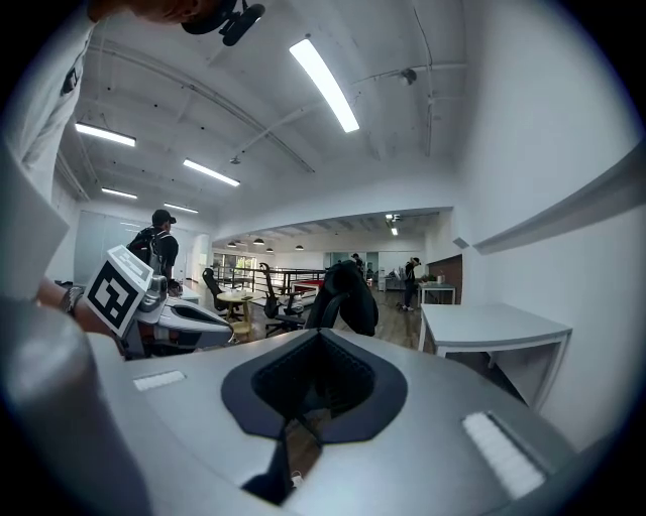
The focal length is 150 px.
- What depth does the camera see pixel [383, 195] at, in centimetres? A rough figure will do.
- 250 centimetres
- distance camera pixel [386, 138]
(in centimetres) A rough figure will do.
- 211 centimetres
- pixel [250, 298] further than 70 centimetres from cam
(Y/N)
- Y
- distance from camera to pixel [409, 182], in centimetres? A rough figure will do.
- 226 centimetres
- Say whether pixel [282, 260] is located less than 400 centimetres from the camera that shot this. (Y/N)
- N
